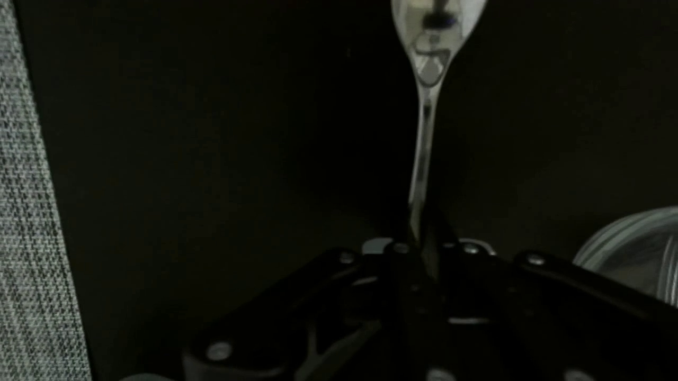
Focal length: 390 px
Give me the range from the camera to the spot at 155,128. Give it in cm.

15.4 cm

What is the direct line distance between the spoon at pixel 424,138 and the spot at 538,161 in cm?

5.1 cm

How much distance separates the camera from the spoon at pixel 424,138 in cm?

15.6 cm

